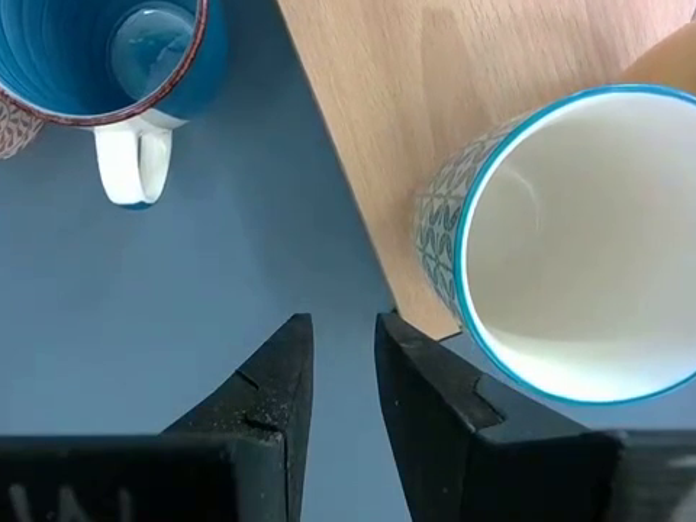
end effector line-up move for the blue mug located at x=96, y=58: 12.1 centimeters left / 6.9 centimeters up
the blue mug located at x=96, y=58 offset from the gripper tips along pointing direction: 16.2 centimeters
